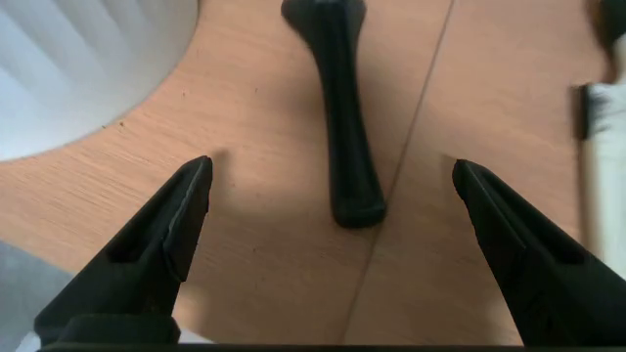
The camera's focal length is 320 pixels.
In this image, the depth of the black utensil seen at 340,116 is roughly 16.8 cm.
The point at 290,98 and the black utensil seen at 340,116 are 3.4 cm apart.
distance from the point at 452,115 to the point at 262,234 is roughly 12.2 cm
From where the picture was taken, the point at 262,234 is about 15.3 cm away.
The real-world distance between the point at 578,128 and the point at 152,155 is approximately 23.1 cm.
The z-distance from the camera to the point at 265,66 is 18.8 cm.
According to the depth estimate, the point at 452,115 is 18.0 cm from the camera.
